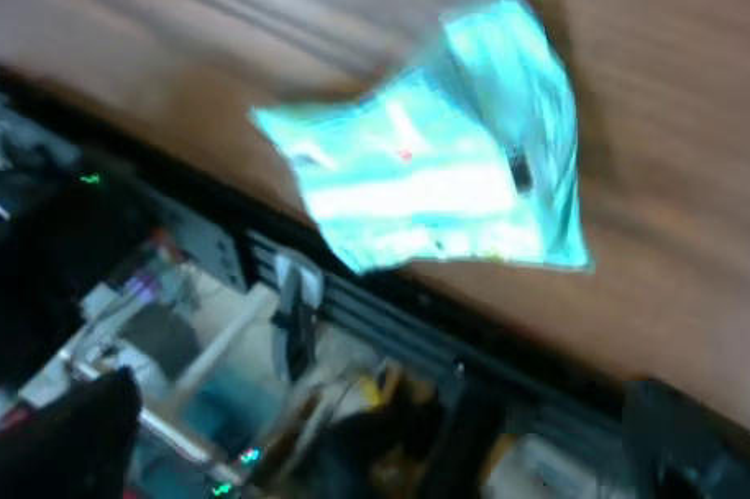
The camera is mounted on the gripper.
Distance from the jaw tips to the teal packet at pixel (435, 163) along the approach axis in mm? Leave out the unit. 75
the move, not forward, that aims the claw at the teal packet at pixel (435, 163) in mm? Leave out the unit. Use signs: + is right and up. (16, 16)
